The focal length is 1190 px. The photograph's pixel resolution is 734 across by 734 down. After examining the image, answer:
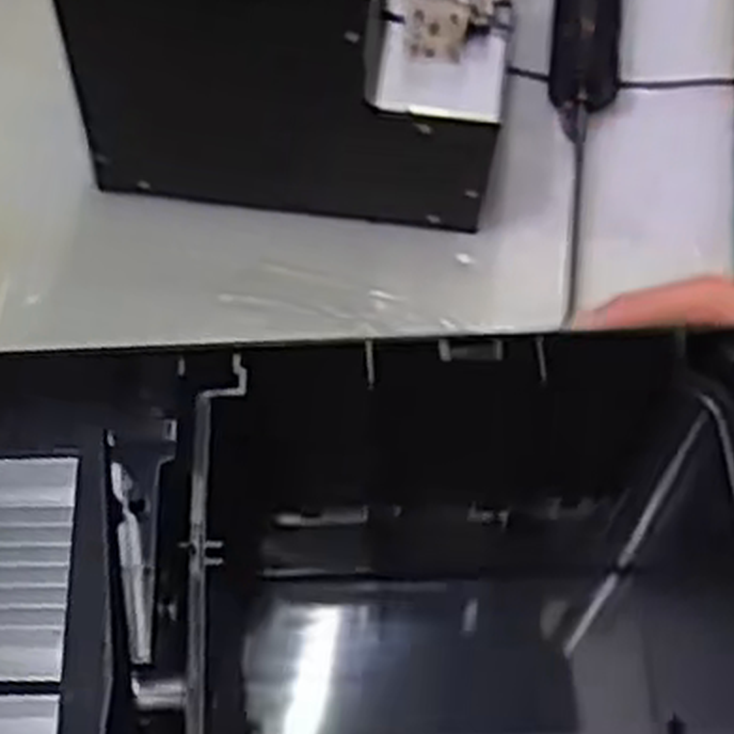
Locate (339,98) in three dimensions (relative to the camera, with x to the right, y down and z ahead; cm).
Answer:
(-1.2, -10.9, 48.2)

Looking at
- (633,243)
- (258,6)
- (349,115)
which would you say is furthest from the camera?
(633,243)

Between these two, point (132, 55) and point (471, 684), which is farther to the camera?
point (471, 684)

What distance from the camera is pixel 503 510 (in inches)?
17.72

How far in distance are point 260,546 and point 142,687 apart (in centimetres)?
13.0

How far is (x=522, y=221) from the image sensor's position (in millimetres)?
544

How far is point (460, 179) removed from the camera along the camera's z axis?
20.27 inches

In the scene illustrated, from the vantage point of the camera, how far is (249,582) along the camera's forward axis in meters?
0.446

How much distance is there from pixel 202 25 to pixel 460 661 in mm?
291

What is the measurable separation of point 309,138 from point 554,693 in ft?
0.865

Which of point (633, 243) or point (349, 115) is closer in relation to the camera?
point (349, 115)

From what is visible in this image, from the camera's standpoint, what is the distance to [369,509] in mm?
450

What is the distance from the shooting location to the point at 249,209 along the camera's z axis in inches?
21.63

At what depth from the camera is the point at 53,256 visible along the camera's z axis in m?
0.538

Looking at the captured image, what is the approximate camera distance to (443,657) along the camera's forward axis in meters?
0.529

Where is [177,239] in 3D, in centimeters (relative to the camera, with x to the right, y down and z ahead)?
(-8.8, -5.9, 54.6)

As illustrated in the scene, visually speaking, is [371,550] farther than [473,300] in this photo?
No

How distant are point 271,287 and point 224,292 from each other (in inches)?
0.84

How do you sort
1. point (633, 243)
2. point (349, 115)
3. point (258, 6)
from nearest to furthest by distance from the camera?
point (258, 6), point (349, 115), point (633, 243)

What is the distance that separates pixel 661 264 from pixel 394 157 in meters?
0.127

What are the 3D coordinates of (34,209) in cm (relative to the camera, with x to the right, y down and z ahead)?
(-15.6, -7.4, 54.8)

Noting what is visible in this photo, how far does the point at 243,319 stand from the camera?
1.727 ft

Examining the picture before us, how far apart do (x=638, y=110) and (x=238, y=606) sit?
1.031 feet
